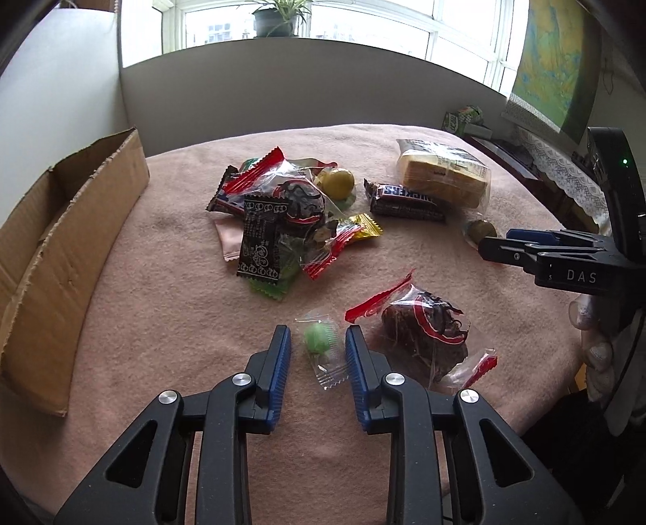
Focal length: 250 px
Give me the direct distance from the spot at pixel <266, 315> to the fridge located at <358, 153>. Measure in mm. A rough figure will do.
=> not in the image
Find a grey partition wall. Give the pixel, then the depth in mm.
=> <282, 81>, 557 millimeters
